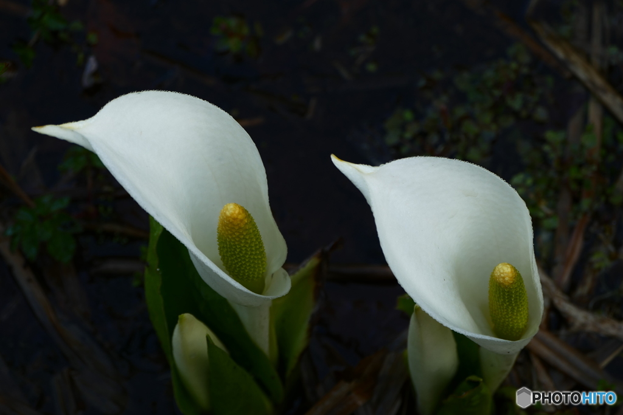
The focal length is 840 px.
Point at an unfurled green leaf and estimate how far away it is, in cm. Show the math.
Position in the image: (295, 315)
Edges: (285, 378), (315, 254)
Size in pixels = √((315 - 285)² + (378 - 254)²) = 128 px
Actual size ≈ 6.1 cm
Depth = focal length × actual size / size in pixels = 840 × 6.1 / 128 = 40.0 cm
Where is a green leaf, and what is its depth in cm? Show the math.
Position in the image: (199, 302)
Edges: (148, 246), (281, 399)
Size in pixels = √((281 - 148)² + (399 - 246)²) = 203 px
Actual size ≈ 9.1 cm
Depth = focal length × actual size / size in pixels = 840 × 9.1 / 203 = 37.7 cm
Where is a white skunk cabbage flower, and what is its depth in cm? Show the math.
Position in the image: (189, 182)
Edges: (118, 98), (283, 294)
Size in pixels = √((283 - 118)² + (294 - 98)²) = 256 px
Actual size ≈ 10.4 cm
Depth = focal length × actual size / size in pixels = 840 × 10.4 / 256 = 34.1 cm
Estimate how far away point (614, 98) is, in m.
0.521
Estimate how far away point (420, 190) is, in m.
0.326
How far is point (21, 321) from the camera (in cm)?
45.9
